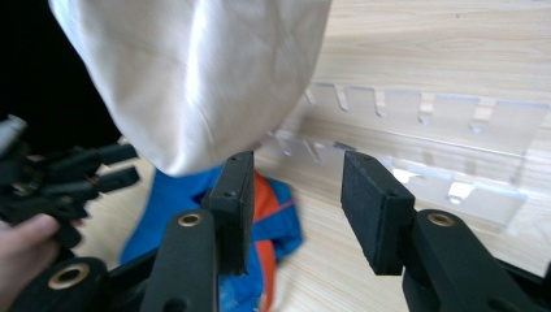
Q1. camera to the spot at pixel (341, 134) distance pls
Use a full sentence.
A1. The camera sees the spot at pixel (341, 134) at a depth of 0.317 m.

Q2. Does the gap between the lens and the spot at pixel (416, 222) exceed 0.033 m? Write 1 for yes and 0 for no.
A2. 1

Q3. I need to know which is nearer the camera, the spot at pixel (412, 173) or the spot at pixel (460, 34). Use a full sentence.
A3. Of the spot at pixel (412, 173) and the spot at pixel (460, 34), nearest the camera position is the spot at pixel (412, 173).

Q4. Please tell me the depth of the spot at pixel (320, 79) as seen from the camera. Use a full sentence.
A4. The distance between the camera and the spot at pixel (320, 79) comes out to 0.375 m.

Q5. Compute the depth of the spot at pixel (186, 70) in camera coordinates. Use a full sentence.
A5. The spot at pixel (186, 70) sits 0.173 m from the camera.

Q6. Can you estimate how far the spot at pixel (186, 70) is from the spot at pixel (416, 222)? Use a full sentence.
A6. The Euclidean distance from the spot at pixel (416, 222) to the spot at pixel (186, 70) measures 0.153 m.

